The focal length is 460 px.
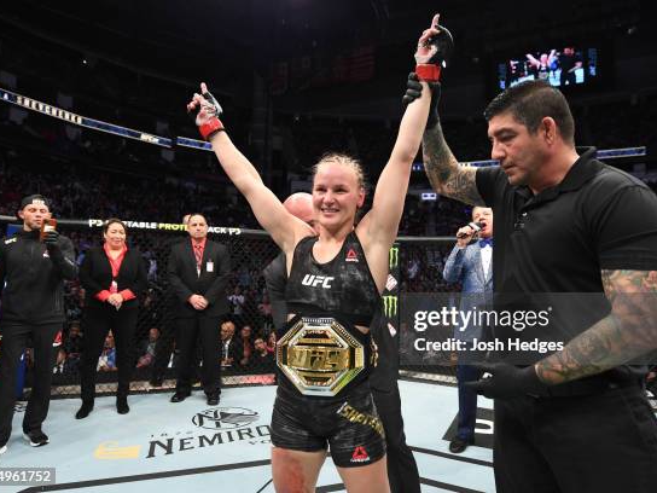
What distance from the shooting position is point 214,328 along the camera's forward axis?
465 cm

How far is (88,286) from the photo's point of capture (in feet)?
13.6

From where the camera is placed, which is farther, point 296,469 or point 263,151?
point 263,151

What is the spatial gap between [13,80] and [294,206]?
16936 mm

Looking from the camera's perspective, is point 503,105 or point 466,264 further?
point 466,264

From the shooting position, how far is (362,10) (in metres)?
16.9

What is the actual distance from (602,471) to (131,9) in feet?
64.8

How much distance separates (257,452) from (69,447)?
1.38m

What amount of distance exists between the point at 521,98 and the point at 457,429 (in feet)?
10.0

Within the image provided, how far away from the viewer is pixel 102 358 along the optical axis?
259 inches

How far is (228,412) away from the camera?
418 cm

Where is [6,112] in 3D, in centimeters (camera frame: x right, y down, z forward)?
(-1070, -444, 1544)

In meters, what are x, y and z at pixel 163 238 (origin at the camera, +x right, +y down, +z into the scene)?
(-3.65, -0.17, 10.24)

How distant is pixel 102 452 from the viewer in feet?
10.7

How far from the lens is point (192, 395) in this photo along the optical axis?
4.73 m

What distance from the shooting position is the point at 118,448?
3319 mm

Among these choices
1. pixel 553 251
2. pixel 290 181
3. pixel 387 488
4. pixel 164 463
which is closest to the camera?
pixel 553 251

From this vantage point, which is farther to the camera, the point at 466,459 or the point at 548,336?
the point at 466,459

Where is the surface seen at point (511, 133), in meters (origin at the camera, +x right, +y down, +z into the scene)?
(0.51, -0.31, 1.28)

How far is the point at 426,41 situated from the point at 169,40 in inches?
754

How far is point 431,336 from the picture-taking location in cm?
339

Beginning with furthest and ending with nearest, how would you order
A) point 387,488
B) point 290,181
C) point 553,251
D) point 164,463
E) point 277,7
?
point 290,181 → point 277,7 → point 164,463 → point 387,488 → point 553,251

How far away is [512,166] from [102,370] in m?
5.89
